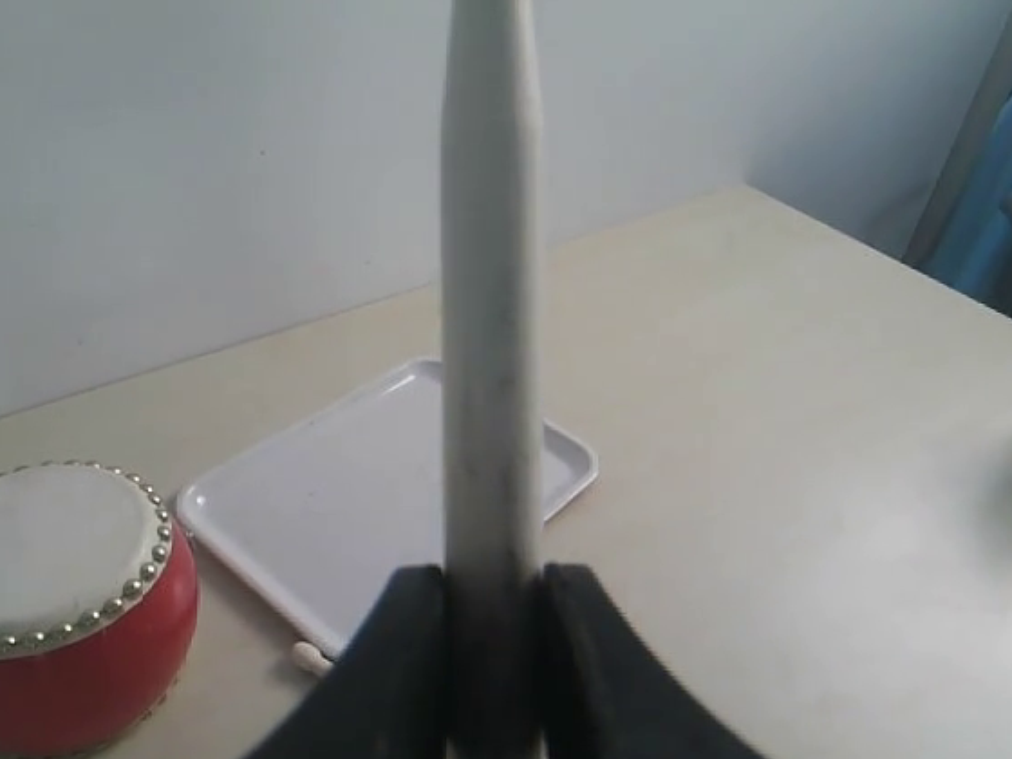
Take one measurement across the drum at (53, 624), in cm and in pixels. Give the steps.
True size ≈ 14.6 cm
Edges: (53, 463), (53, 756)
Size in the image = 756 - 463 = 293 px
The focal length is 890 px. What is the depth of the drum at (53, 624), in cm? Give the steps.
Depth = focal length · true size / size in the image = 890 · 14.6 / 293 = 44.3 cm
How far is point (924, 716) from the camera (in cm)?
52.5
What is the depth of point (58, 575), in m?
0.423
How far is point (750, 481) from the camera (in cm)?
67.4
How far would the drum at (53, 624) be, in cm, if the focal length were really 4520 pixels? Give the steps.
Depth = focal length · true size / size in the image = 4520 · 14.6 / 293 = 225.2 cm
